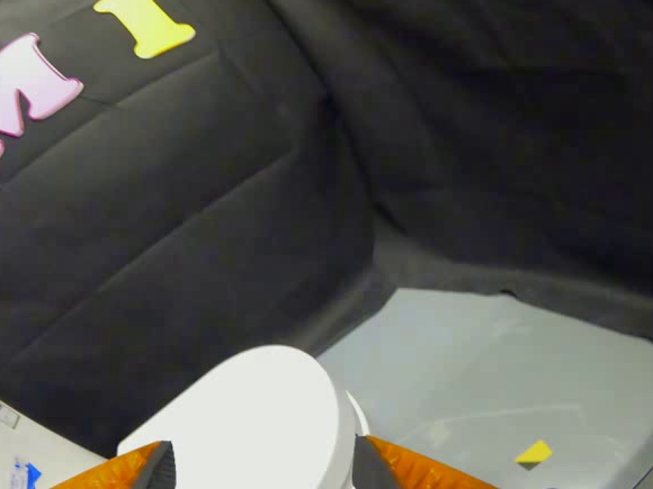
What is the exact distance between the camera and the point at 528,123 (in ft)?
1.951

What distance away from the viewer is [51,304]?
2.342 ft

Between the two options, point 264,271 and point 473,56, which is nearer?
point 473,56

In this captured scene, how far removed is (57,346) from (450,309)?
104.2 cm

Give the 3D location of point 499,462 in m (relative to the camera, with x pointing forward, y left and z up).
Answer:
(0.492, -0.331, -0.416)

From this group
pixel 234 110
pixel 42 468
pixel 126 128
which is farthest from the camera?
pixel 234 110

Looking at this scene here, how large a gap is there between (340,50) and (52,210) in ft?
2.682

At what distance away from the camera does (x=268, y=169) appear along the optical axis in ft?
3.020

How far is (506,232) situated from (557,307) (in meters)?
0.234

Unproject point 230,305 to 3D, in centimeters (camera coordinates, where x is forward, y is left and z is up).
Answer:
(94.6, 25.5, -18.4)

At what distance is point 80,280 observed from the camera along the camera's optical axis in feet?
2.440

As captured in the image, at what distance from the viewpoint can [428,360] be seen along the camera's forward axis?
808 mm

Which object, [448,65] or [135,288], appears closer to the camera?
[448,65]

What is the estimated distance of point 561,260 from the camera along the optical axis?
715mm

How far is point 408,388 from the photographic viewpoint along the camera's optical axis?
764 mm

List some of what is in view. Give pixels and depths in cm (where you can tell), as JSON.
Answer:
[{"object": "white toilet lid", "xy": [255, 441]}, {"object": "black quilted cloth wall", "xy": [163, 214], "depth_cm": 81.7}, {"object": "small yellow marker", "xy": [531, 452], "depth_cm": 47.5}, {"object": "floor", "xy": [502, 385], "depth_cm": 64.3}]

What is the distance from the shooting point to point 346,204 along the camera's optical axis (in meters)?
1.049

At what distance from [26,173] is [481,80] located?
3.273ft
